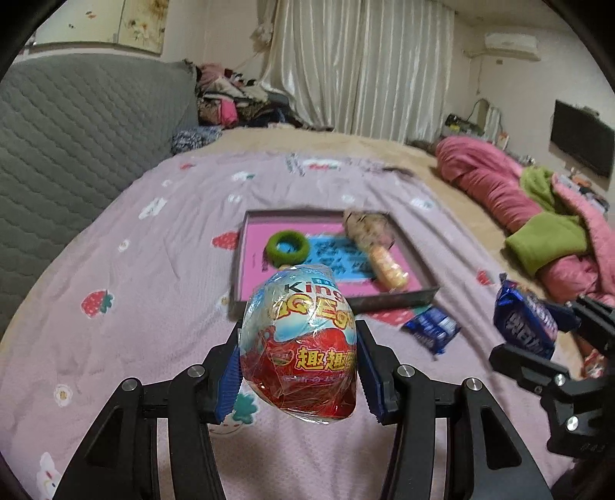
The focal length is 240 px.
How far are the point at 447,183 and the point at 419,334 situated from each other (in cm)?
88.0

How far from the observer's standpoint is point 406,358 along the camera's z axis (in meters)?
0.258

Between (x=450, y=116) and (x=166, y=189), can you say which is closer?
(x=166, y=189)

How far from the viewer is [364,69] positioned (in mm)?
1895

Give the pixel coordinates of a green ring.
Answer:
(286, 248)

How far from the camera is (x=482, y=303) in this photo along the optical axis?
0.327 metres

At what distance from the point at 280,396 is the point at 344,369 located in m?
0.027

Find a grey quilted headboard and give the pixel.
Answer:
(77, 127)

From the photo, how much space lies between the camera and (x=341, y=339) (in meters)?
0.087

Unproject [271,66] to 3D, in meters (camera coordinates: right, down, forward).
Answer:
(-0.332, -2.065, 1.842)

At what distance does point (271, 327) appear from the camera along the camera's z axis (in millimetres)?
86

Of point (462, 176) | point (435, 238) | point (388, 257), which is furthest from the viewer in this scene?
point (462, 176)

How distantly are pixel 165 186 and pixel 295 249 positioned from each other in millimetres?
450

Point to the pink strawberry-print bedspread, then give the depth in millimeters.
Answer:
(134, 269), 325 millimeters

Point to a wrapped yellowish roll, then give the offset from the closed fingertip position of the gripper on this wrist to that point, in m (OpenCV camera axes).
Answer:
[388,267], offset (0.131, -0.029, 0.219)

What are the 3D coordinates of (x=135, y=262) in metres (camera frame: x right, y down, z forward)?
(-0.292, -0.003, 0.337)

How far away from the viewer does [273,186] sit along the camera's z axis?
0.588 meters

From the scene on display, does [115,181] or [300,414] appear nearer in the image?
[300,414]

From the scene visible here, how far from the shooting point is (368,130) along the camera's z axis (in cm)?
239.4

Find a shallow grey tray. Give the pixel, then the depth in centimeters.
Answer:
[418, 298], 32.8 centimeters

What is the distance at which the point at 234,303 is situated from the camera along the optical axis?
0.310 metres

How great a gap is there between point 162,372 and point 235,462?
0.125m

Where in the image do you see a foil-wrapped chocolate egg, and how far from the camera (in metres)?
(300, 346), 0.081 metres
